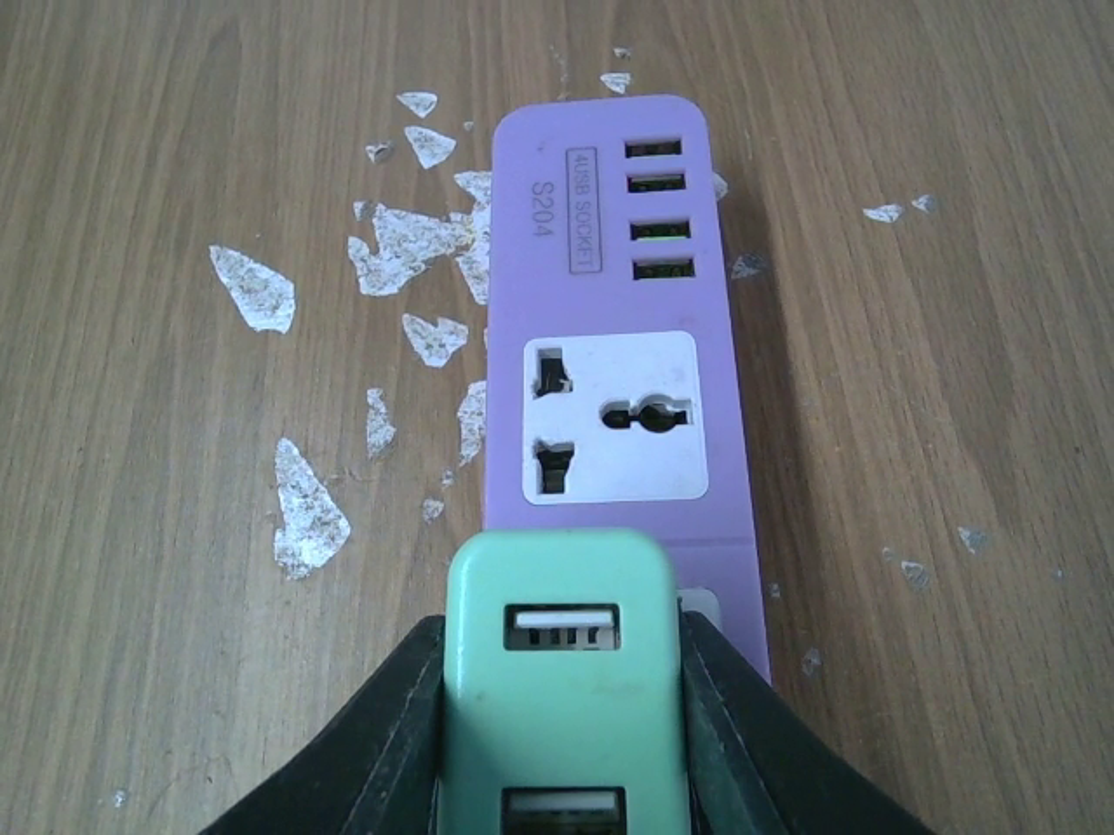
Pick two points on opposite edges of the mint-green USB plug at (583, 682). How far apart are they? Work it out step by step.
True size ≈ 2.5 cm
Edges: (444, 682), (679, 682)
Size in the image = 679 − 444 = 235 px
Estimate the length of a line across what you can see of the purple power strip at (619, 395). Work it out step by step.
True size ≈ 4.7 cm
Edges: (487, 410), (736, 382)
Size in the image = √((736 − 487)² + (410 − 382)²) = 251 px
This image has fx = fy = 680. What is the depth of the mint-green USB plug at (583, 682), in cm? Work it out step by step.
Depth = focal length × true size ÷ size in the image = 680 × 2.5 ÷ 235 = 7.2 cm
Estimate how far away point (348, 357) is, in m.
0.173
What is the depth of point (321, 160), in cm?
19.6
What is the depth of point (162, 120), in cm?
20.6
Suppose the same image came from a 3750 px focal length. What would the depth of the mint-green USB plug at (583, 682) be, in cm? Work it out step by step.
Depth = focal length × true size ÷ size in the image = 3750 × 2.5 ÷ 235 = 39.9 cm
